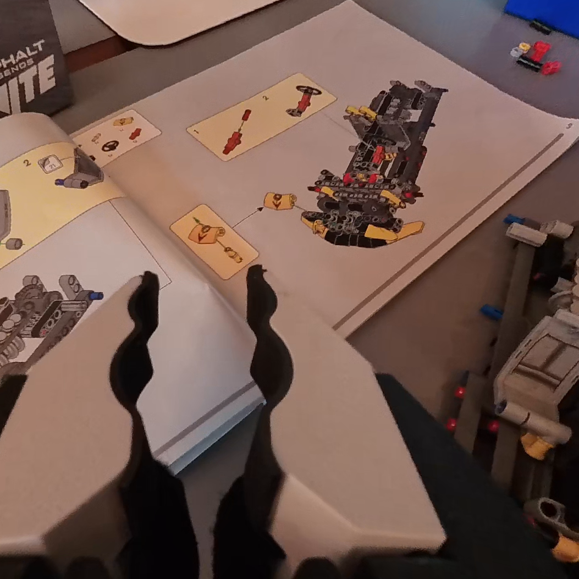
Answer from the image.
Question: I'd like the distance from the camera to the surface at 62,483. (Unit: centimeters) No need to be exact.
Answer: 6 centimeters

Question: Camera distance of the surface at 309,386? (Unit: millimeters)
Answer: 93 millimeters

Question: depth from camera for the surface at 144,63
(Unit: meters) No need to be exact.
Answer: 0.30 meters

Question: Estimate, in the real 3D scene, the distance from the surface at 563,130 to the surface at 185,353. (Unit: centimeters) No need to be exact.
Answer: 28 centimeters

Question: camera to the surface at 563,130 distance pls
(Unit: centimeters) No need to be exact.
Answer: 32 centimeters

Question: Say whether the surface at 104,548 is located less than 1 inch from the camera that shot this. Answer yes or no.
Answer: no

